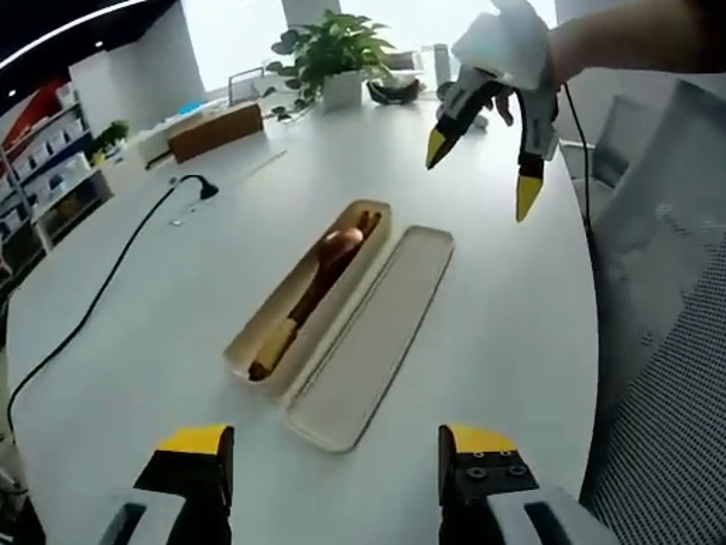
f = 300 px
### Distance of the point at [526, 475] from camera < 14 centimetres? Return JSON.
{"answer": true}

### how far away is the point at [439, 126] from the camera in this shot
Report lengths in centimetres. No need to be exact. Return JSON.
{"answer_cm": 28}

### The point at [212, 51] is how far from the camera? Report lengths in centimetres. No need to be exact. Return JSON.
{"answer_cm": 275}

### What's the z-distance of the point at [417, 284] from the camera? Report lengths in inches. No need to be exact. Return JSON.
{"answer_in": 11}

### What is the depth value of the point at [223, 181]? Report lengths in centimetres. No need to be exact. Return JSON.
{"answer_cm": 53}

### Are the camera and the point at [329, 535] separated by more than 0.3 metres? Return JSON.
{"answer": false}

